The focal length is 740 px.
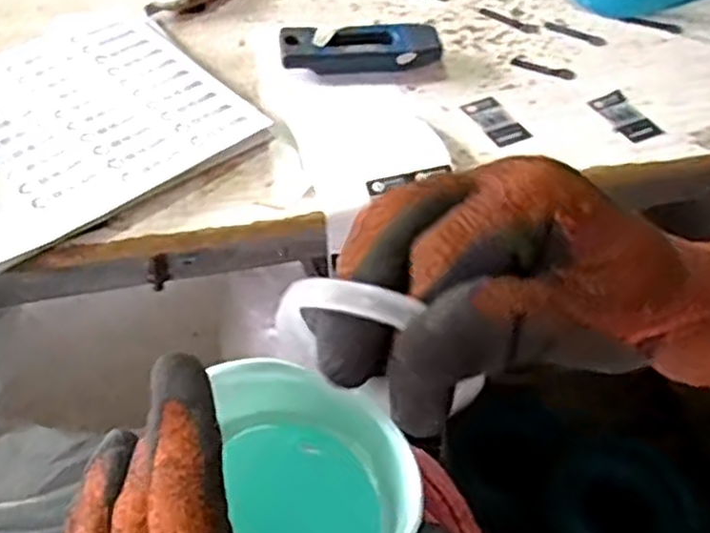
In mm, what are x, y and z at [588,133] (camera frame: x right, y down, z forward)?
(184, -106, 611)

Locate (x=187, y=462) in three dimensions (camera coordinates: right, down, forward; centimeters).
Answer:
(-4.4, 5.1, 19.1)

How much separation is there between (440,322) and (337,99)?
45.1 centimetres

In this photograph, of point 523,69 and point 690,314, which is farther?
point 523,69

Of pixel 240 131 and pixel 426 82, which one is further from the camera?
pixel 426 82

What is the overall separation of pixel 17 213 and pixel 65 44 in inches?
7.65

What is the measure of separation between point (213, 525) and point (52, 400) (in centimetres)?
53.6

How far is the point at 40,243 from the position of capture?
1.503 ft

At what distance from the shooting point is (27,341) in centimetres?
65.4

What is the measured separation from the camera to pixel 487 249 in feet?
0.686

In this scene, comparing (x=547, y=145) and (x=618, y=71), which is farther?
(x=618, y=71)

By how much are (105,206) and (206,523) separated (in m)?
0.345

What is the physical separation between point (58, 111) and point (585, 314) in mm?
453

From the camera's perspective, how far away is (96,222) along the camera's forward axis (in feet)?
1.581

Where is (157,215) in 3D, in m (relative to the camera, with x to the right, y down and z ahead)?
(-0.137, -0.035, 0.500)

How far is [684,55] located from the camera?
0.692 metres

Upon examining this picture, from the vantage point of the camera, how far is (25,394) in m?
0.650

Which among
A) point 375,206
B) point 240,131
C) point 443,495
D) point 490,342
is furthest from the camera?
point 240,131

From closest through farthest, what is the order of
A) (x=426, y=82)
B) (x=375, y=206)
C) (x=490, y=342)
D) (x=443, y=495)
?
1. (x=490, y=342)
2. (x=375, y=206)
3. (x=443, y=495)
4. (x=426, y=82)

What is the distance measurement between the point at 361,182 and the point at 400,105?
11.0 cm

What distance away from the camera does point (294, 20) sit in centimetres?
67.3

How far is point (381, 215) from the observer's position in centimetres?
22.1

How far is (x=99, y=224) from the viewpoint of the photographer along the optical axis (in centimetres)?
48.4
